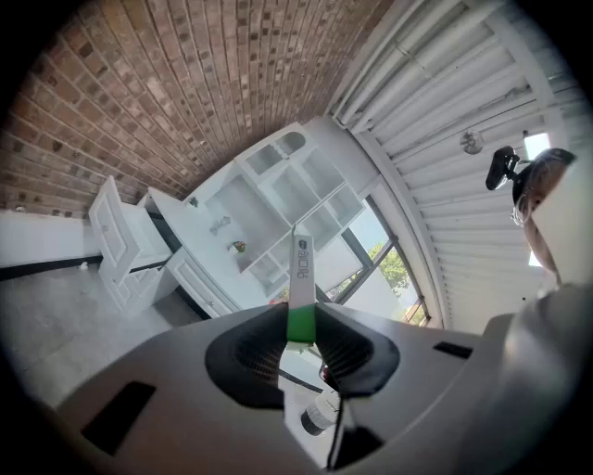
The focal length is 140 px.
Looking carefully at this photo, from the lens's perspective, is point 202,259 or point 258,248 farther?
point 258,248

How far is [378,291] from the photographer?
2018 millimetres

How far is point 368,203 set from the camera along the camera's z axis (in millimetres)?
1924

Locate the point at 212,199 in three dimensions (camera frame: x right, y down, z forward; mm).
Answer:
(-795, -345, 1155)

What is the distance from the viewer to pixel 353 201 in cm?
122.9

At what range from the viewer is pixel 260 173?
983mm

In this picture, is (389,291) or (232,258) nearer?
(232,258)

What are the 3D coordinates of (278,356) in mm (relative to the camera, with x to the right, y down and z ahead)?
(-16, 96, 92)

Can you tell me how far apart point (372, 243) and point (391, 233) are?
1.423 ft

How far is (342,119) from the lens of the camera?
1.248m

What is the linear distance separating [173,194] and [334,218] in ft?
4.274

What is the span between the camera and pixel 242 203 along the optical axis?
1.222 metres

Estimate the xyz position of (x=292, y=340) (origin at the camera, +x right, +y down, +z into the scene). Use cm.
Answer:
(-0.5, 7.9, 9.3)

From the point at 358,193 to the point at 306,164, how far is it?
72.4cm

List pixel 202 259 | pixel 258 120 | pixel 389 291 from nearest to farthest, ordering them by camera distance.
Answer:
pixel 202 259
pixel 258 120
pixel 389 291

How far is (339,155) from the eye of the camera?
1.510 m

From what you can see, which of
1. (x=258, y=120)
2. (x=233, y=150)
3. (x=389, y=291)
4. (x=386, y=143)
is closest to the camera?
(x=258, y=120)

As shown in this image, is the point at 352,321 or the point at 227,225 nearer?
the point at 352,321

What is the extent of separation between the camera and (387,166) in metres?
1.501

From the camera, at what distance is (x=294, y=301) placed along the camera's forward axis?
10.5cm

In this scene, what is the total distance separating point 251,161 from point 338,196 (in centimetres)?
86.2

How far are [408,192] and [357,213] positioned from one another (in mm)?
1158

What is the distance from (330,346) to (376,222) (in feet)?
7.424
